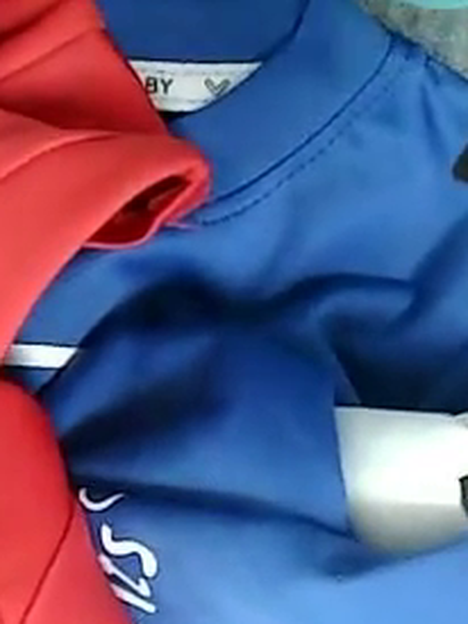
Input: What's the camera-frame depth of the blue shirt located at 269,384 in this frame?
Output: 194 millimeters
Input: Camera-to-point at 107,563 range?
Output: 202 millimeters
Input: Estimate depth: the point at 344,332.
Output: 231 millimeters
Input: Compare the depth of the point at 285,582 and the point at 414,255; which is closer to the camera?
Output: the point at 285,582
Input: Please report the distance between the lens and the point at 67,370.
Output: 226 millimeters
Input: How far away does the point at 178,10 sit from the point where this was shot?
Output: 233 millimeters
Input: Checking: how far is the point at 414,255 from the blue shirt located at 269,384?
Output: 62 millimeters
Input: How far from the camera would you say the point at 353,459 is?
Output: 181 millimeters
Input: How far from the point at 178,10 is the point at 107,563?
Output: 120 millimeters
